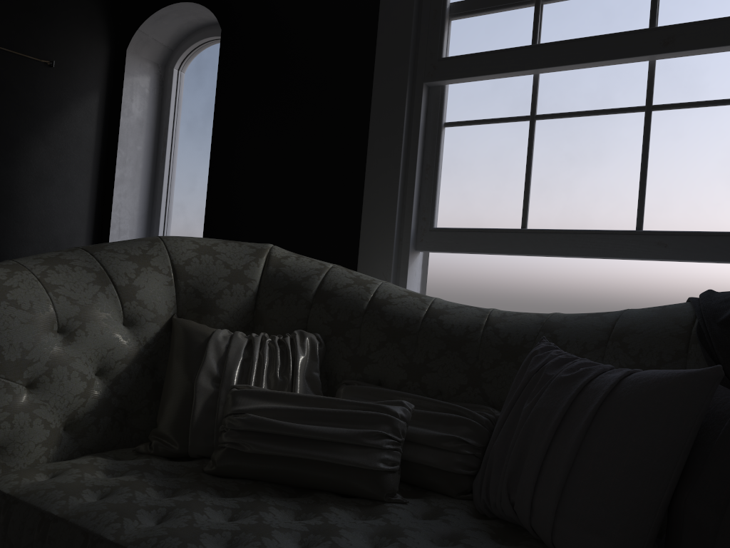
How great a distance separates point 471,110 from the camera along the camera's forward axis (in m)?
2.68

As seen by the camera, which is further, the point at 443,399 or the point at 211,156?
the point at 211,156

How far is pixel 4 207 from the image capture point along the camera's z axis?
3506 mm

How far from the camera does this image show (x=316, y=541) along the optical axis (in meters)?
1.33

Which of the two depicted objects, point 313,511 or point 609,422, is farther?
point 313,511

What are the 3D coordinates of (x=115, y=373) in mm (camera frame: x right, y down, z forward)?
(-777, 270, 1966)

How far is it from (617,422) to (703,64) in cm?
154

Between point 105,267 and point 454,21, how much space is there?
68.5 inches

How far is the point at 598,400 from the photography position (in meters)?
1.37

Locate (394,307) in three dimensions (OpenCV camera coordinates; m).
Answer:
(0.10, 0.07, 2.14)

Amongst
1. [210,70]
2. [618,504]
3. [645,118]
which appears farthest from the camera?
[210,70]

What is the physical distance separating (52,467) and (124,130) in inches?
112

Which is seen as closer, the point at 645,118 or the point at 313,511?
the point at 313,511

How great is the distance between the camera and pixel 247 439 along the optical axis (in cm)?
165

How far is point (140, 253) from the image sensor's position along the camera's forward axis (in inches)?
84.5

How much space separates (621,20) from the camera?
2321 mm

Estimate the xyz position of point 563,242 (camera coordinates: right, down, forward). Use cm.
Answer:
(76, -17, 241)

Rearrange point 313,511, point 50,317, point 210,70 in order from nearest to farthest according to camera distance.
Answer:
point 313,511
point 50,317
point 210,70

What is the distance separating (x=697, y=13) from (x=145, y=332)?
217 cm

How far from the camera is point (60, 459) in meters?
1.82

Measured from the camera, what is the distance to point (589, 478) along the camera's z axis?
1309 mm

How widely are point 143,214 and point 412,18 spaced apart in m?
2.31

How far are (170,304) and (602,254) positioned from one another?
1559 mm
